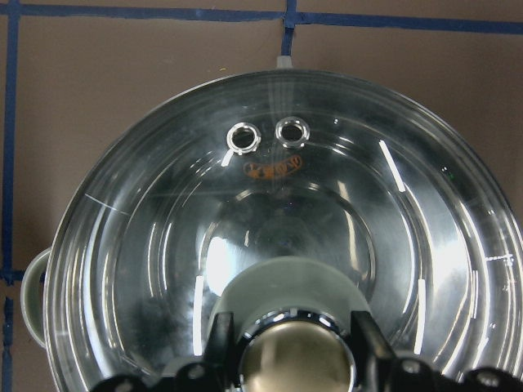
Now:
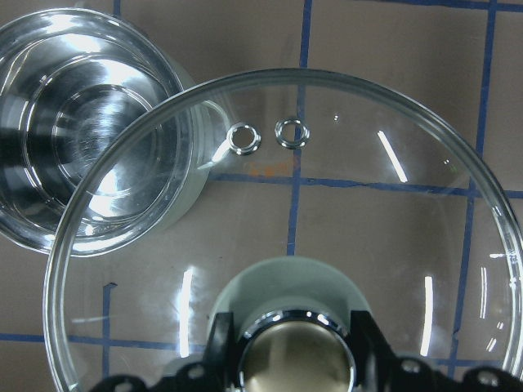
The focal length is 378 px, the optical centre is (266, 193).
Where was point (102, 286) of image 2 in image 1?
out of view
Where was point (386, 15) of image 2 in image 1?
out of view
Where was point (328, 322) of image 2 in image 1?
moved
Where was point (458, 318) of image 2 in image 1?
out of view
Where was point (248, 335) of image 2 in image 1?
moved
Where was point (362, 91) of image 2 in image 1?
moved
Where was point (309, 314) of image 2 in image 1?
moved
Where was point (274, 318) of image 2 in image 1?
moved
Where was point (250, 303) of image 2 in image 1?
moved
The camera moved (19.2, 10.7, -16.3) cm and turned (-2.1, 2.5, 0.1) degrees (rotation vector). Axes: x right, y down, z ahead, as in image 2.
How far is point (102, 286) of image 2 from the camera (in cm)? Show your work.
Match in image 1: out of view, so can't triangulate
Estimated depth ≈ 50.6 cm
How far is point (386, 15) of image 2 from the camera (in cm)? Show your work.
Match in image 1: out of view, so can't triangulate
Estimated depth ≈ 47.2 cm
